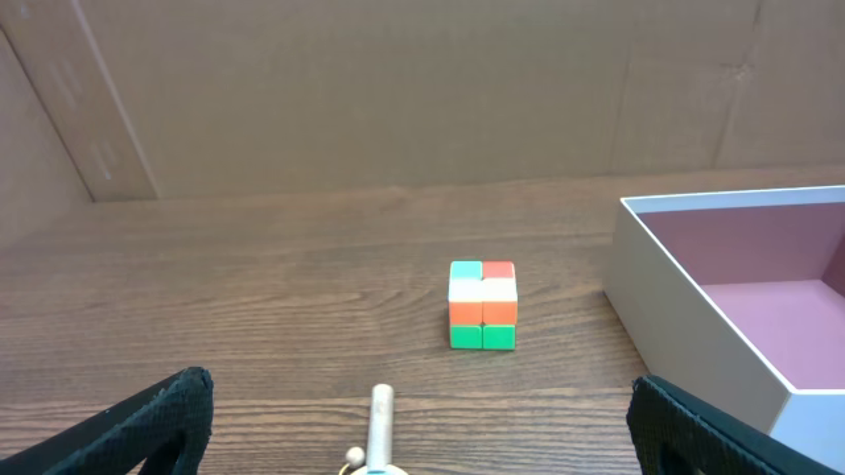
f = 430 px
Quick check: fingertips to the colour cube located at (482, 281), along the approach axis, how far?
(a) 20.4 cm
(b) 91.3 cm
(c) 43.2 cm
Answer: (a)
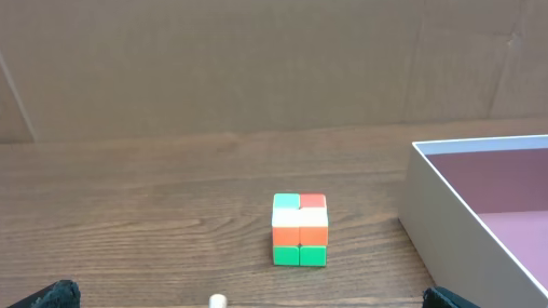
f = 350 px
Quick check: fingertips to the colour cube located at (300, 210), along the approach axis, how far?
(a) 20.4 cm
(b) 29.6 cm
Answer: (a)
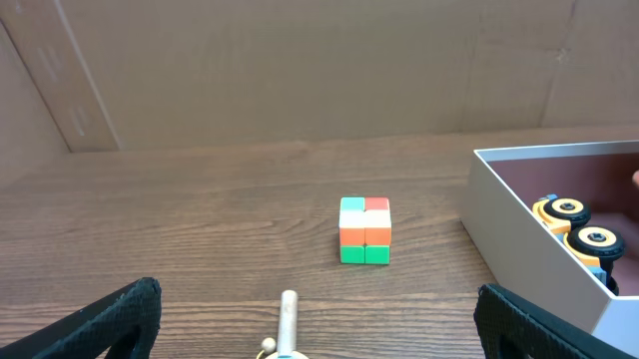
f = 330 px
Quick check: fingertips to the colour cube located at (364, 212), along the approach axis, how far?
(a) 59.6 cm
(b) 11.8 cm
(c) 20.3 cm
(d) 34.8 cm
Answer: (c)
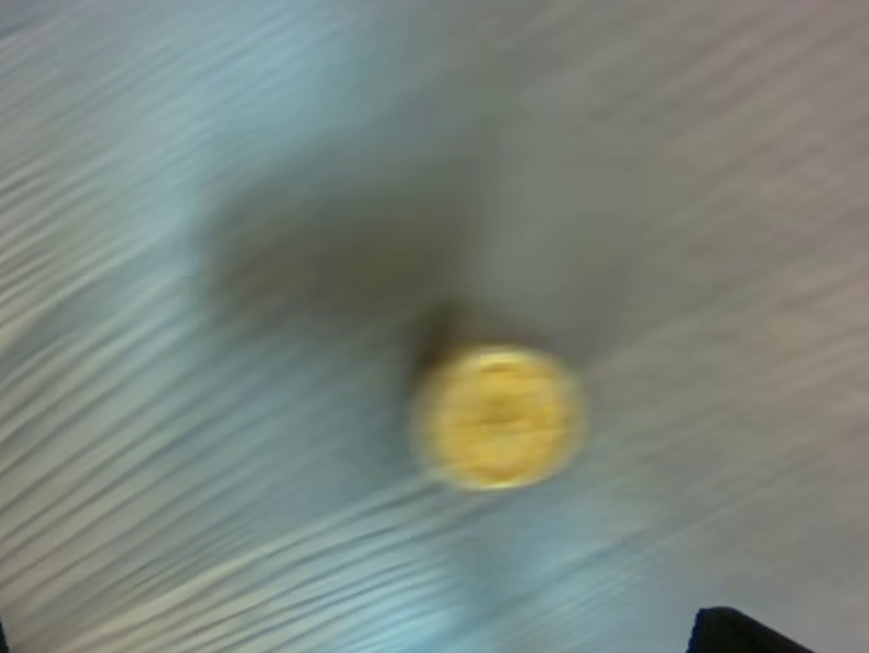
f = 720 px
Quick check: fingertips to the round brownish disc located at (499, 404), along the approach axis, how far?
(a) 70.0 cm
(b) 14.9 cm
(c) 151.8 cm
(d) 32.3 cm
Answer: (b)
